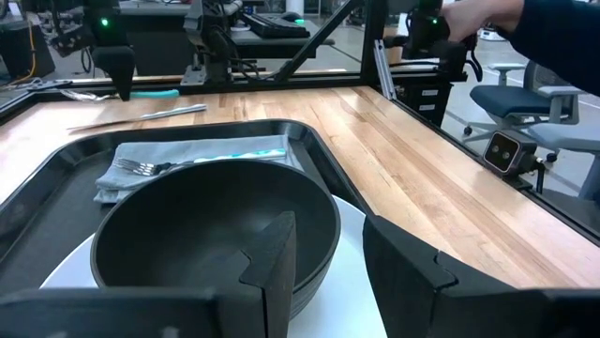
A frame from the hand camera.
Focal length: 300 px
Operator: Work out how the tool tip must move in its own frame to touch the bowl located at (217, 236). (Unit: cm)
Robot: left: 8.5, down: 8.7, forward: 13.2
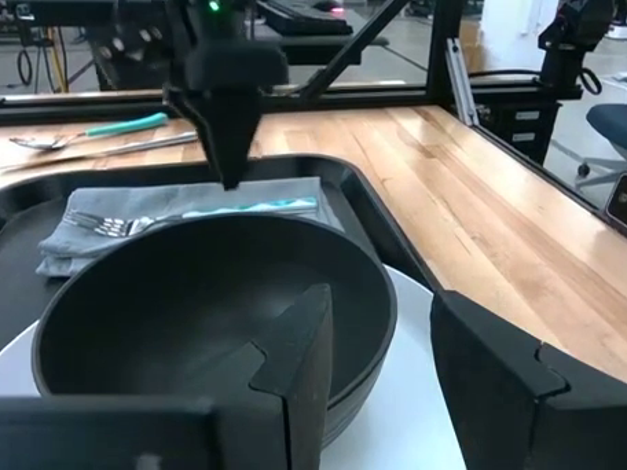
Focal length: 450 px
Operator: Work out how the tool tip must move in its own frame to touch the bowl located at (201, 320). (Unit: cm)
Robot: left: 9.5, down: 8.9, forward: 13.4
